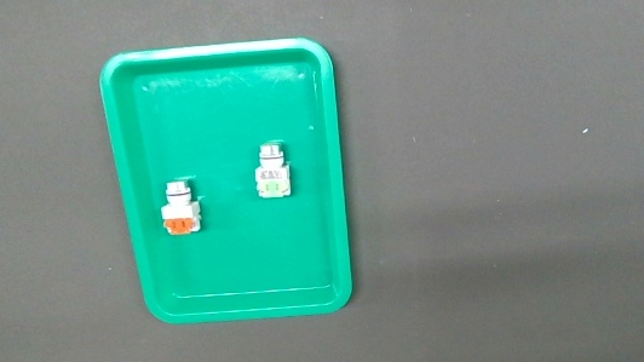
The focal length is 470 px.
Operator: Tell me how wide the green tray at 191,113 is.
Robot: Best guess: 0.261 meters.
